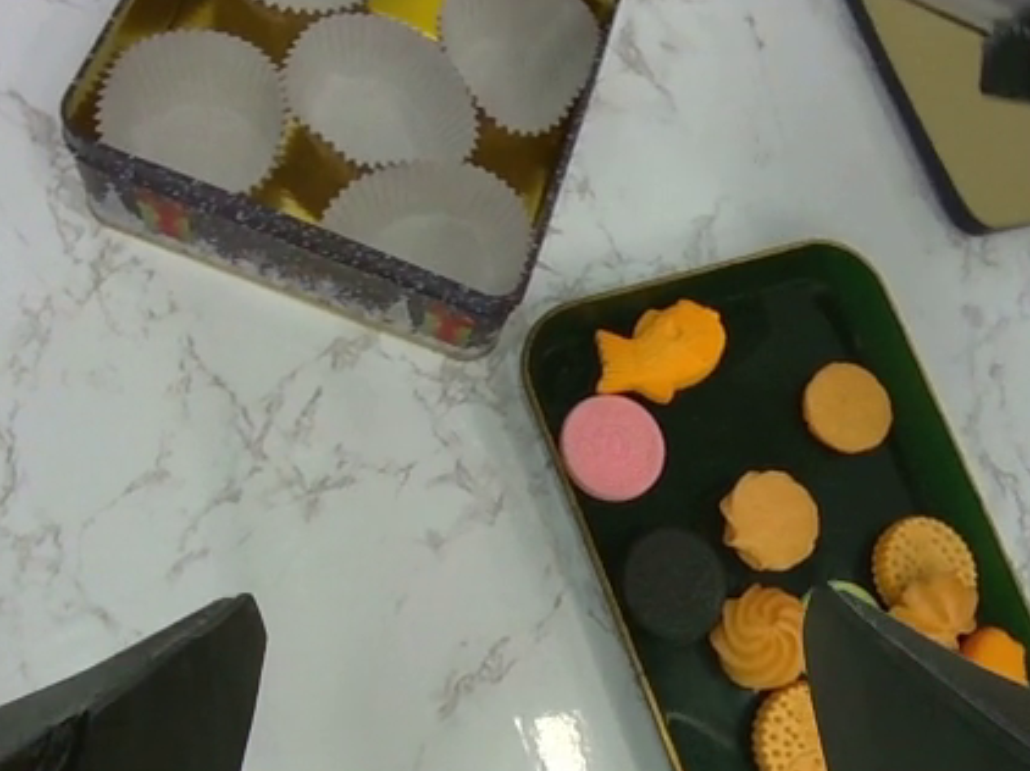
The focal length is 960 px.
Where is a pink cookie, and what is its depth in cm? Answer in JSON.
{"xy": [613, 445], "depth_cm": 39.2}
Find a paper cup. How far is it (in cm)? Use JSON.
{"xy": [191, 98], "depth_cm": 36.6}
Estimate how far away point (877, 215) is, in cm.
47.3
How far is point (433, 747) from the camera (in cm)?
35.5
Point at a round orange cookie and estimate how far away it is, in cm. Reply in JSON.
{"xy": [848, 408], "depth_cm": 42.6}
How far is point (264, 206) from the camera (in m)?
0.338
